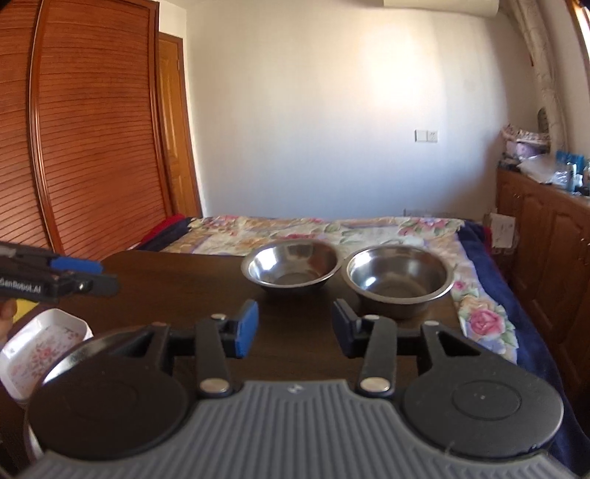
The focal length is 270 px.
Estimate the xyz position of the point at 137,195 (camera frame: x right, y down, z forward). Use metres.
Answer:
(-0.747, -0.217, 1.106)

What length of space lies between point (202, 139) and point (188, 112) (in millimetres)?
292

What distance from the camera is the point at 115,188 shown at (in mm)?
974

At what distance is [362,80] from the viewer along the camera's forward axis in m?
1.648

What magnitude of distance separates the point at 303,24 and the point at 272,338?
85.94 inches

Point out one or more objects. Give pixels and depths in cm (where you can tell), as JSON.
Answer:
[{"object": "white floral square plate", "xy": [40, 342]}, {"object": "large steel bowl", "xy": [70, 359]}, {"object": "slatted wooden wardrobe", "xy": [92, 129], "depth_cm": 80.2}]

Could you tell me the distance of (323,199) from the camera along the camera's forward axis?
6.742 ft

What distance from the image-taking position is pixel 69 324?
9.56 inches

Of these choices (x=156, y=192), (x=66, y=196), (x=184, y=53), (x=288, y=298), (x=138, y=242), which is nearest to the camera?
(x=288, y=298)

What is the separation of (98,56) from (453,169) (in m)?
2.198

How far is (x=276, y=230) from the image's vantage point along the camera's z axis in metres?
1.318

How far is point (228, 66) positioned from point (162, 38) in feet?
2.173

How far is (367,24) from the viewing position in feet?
4.780

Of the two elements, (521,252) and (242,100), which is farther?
(242,100)

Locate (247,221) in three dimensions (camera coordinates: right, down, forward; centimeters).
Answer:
(-27.5, -11.4, 147.4)

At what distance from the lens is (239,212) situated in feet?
7.583

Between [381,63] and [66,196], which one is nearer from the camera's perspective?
[66,196]

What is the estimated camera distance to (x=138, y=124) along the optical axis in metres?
1.051
